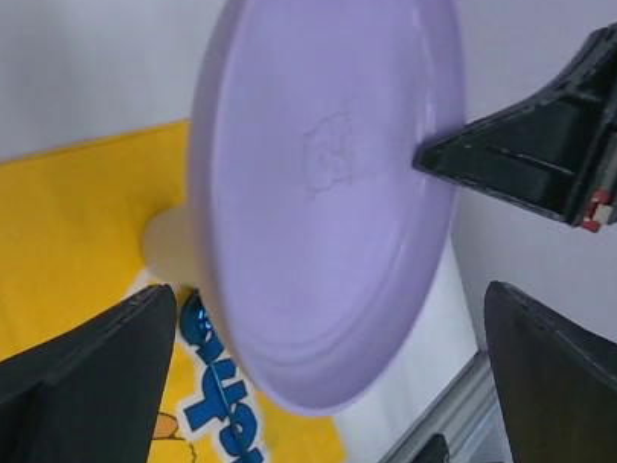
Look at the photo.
How far is the lilac plate at (331, 160) from where the picture was taken in centimeters?
=> About 24.6 cm
closer to camera: the surface at (596, 396) or the surface at (125, 376)?
=> The surface at (596, 396)
Distance, the lilac plate at (331, 160) to the surface at (596, 396) in centimeters?
=> About 17.3 cm
Judging by depth only, is the surface at (229, 210) nearer to the viewer than the surface at (605, 433)? Answer yes or no.
=> No
In this picture, how far from the camera is the surface at (241, 168) in centimeters?
=> About 19.4 cm
How far back from the lens is the surface at (282, 154) in centimeters?
=> About 21.6 cm
I'm checking: the surface at (482, 415) further than 58 cm from the camera? Answer yes or no.
=> Yes
